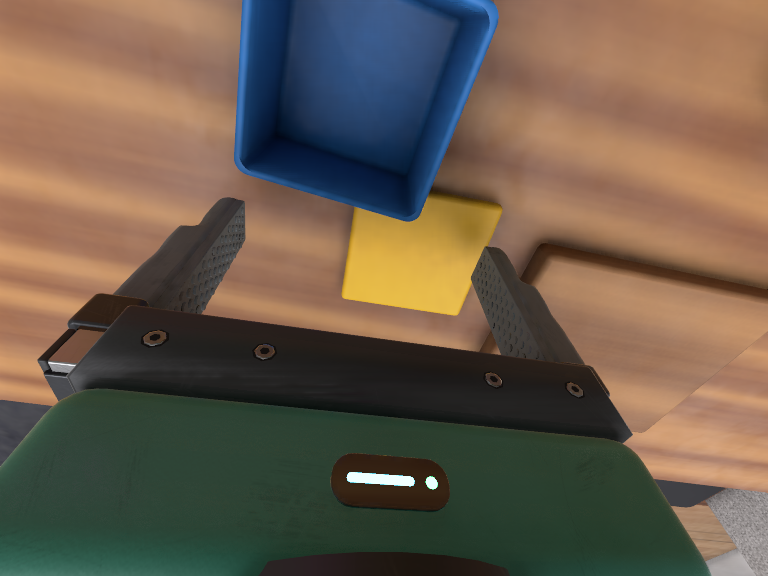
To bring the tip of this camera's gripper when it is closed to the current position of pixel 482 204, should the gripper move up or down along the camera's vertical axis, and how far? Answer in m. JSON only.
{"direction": "up", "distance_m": 0.021}

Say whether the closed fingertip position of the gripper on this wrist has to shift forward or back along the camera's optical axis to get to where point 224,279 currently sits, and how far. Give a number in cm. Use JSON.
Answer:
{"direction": "forward", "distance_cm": 4.9}

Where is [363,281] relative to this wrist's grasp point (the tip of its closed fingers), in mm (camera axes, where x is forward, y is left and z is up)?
(40, 4, -18)

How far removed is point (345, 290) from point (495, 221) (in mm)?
93

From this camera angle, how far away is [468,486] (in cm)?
5.7

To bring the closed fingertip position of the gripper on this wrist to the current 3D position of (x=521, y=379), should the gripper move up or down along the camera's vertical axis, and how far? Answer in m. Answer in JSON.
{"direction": "down", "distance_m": 0.043}

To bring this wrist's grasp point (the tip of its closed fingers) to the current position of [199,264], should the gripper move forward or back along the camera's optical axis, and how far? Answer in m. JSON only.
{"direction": "back", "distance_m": 0.054}

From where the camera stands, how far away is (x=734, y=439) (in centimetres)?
31.8

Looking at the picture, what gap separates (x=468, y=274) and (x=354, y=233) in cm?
7.0

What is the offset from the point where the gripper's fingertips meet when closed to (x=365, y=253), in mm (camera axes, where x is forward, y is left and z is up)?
(28, 2, -2)

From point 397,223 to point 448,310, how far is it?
6.8cm

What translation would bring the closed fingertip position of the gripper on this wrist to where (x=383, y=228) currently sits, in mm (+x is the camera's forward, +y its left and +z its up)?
(19, -8, 10)

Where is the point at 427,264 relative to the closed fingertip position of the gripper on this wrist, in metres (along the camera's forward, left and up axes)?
(0.032, -0.033, -0.008)

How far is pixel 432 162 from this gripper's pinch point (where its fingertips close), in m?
0.053

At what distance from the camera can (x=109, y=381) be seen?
0.058 metres

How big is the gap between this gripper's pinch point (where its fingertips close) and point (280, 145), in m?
0.057

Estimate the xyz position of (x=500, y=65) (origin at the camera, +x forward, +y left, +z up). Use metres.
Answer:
(0.145, -0.049, 0.094)

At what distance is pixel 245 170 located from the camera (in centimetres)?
12.3

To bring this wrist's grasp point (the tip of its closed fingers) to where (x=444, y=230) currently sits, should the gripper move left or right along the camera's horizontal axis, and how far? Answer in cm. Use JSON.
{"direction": "right", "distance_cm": 4.0}

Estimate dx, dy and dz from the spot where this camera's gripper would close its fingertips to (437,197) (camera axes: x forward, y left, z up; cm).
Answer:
(0.9, -3.5, 2.4)
